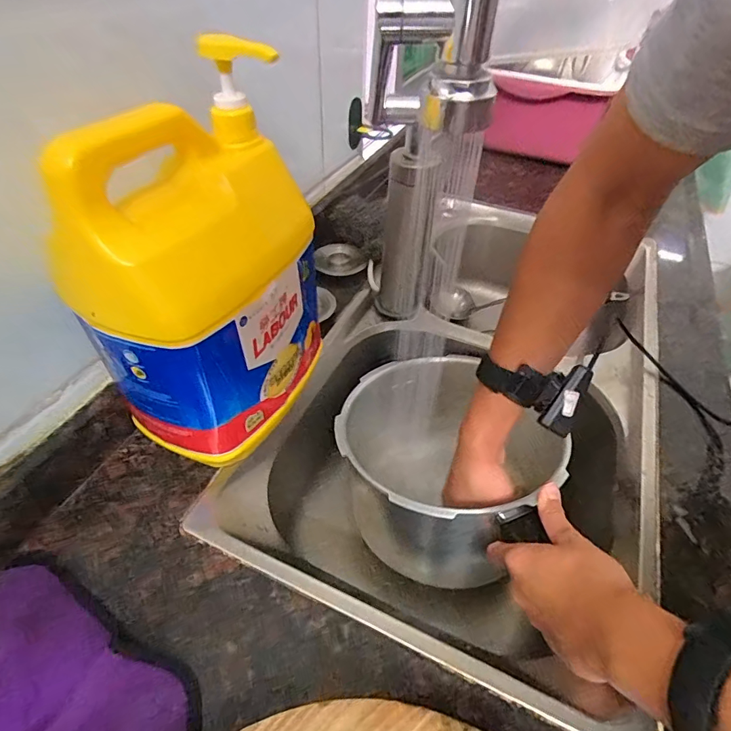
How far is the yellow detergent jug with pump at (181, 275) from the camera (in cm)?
35.9
